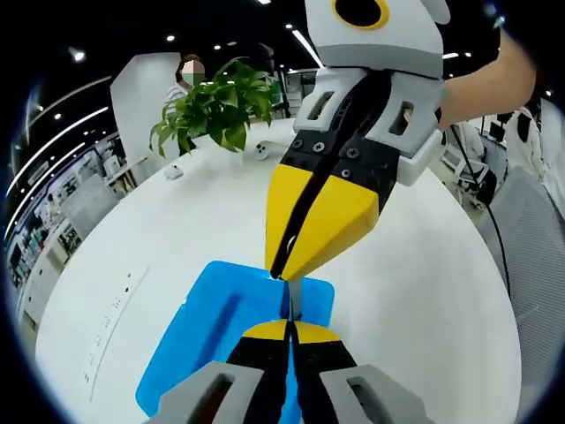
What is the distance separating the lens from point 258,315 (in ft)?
0.573

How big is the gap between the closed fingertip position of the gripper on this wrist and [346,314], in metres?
0.077

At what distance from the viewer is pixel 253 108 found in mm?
423

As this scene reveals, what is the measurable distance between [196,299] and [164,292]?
0.357 feet

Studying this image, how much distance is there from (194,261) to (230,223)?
9.4 cm

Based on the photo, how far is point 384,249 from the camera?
0.733 feet

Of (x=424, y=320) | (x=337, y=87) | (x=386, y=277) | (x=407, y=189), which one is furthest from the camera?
(x=407, y=189)

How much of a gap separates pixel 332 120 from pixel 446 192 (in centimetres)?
40.7

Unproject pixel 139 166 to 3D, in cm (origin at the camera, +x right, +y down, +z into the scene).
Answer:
(-230.0, -94.2, 196.6)

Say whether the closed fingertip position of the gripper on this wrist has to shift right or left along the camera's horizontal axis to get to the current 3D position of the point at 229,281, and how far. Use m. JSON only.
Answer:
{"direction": "left", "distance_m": 0.069}

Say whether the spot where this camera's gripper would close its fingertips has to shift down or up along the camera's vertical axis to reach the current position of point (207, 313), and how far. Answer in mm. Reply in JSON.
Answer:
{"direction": "down", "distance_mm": 26}

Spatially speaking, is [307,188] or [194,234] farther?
[194,234]

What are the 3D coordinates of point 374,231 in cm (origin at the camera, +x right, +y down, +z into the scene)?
(11.8, 0.4, 25.1)

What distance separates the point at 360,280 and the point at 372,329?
2.38 inches

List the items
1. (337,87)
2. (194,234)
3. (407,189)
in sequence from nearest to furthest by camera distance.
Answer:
(337,87) < (194,234) < (407,189)

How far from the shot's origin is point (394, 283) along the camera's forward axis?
0.605 ft

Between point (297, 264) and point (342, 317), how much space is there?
0.129 meters

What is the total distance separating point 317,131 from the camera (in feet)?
0.261

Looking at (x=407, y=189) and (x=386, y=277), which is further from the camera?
(x=407, y=189)

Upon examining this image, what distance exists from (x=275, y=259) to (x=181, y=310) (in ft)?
0.394

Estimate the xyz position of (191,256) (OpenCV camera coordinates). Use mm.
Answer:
(-158, 42, 256)

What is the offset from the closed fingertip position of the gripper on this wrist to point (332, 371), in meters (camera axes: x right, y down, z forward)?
(0.011, -0.006, -0.062)

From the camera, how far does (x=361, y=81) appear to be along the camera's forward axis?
0.073 meters

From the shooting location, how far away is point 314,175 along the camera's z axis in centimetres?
7.5

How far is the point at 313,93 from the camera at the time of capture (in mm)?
88

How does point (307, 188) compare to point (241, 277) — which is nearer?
point (307, 188)

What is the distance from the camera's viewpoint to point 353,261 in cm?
21.7
